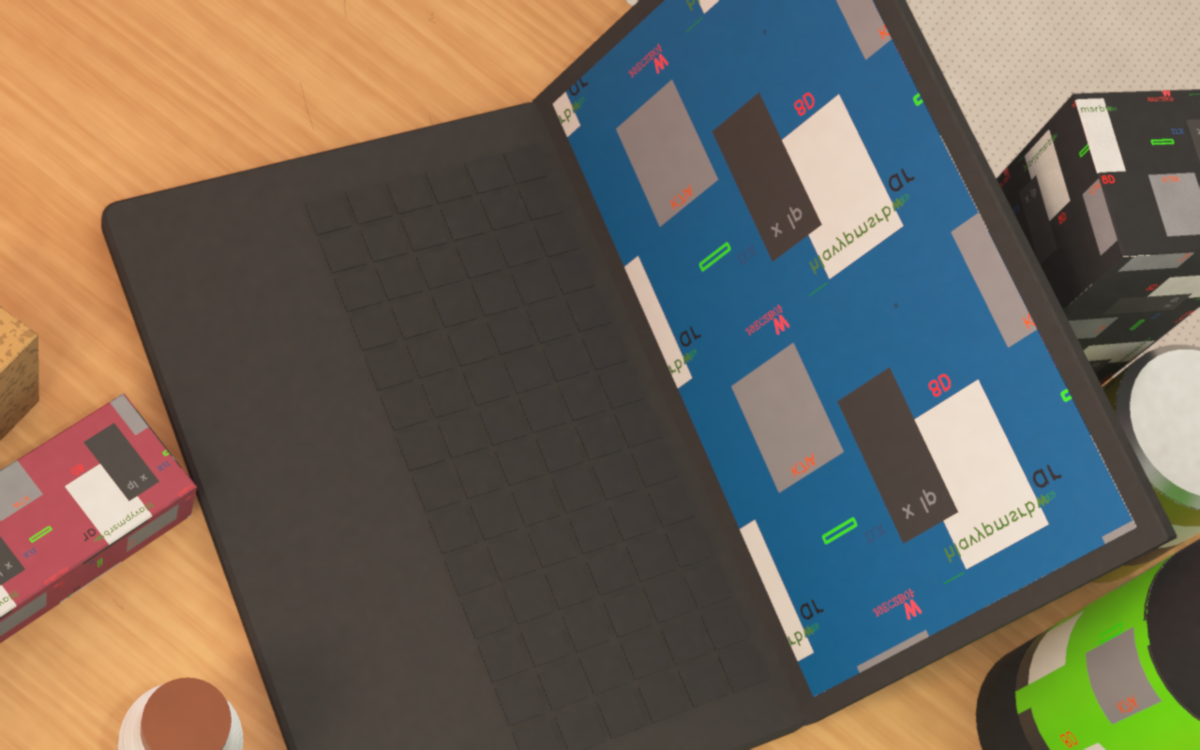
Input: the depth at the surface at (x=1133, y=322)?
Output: Approx. 79.4 cm.
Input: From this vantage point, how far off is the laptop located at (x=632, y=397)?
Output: Approx. 86.0 cm.
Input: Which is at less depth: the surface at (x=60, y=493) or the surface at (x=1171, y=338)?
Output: The surface at (x=60, y=493).
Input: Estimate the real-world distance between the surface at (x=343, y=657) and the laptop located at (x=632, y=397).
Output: Approx. 17.3 cm.
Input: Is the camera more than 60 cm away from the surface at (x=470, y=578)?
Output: Yes.
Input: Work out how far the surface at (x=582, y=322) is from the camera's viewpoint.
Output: Approx. 86.8 cm.
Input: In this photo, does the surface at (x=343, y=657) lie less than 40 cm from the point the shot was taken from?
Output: No.
